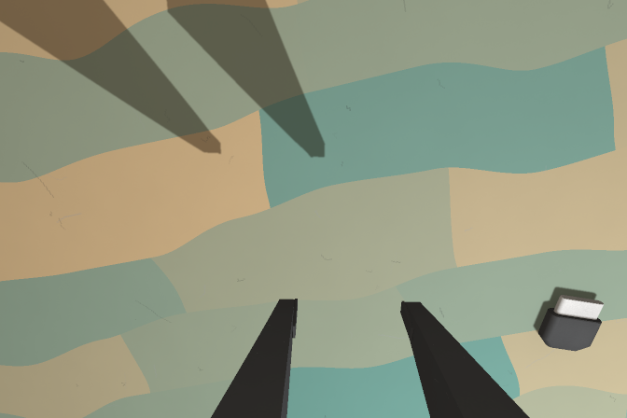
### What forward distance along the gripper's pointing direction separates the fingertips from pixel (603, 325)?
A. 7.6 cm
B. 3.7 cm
A.

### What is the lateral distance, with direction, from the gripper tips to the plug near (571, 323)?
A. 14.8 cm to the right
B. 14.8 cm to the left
A.

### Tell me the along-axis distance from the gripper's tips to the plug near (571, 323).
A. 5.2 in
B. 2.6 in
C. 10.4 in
B.

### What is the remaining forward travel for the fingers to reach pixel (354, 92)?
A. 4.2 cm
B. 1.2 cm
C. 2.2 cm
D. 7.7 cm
D.

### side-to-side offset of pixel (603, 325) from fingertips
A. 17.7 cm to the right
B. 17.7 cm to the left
A.

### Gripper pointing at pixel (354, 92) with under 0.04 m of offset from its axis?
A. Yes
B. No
B.

